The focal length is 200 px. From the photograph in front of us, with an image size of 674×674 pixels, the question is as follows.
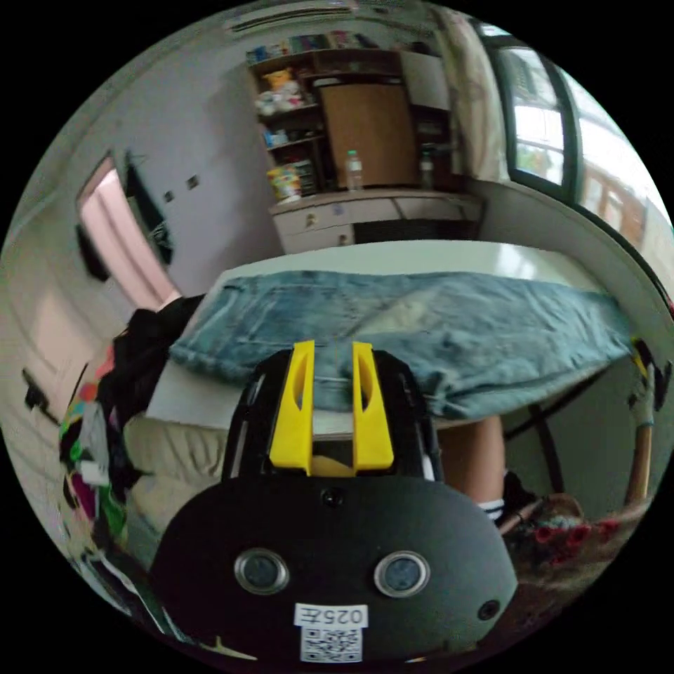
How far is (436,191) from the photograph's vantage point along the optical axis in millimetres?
901

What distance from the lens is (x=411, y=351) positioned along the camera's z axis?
232mm

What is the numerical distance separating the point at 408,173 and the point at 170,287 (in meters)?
2.499

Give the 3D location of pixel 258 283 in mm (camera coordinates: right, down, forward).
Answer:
(-168, -123, 368)

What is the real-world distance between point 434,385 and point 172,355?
1.214ft

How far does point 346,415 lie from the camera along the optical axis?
0.206 m

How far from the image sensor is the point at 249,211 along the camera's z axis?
1.290 metres

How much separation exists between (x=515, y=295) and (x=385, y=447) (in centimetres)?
41.6

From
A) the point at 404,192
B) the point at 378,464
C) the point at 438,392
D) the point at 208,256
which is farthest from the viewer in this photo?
the point at 208,256

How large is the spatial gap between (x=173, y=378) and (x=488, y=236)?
1628 mm

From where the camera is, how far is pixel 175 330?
544mm

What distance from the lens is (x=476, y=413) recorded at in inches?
6.54

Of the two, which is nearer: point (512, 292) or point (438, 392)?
point (438, 392)

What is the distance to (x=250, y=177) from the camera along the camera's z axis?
108.3cm

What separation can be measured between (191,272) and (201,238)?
1.374 feet

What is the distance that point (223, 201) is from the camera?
118.9cm

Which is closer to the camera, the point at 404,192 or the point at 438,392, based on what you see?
the point at 438,392

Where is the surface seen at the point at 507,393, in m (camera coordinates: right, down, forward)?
(0.190, 0.057, 0.173)

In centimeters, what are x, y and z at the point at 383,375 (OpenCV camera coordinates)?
(2.1, 1.5, 9.5)

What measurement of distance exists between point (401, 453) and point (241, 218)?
1.866 meters

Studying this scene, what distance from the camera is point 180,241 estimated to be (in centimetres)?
135.8

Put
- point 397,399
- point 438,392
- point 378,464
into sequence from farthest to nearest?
point 438,392 → point 397,399 → point 378,464
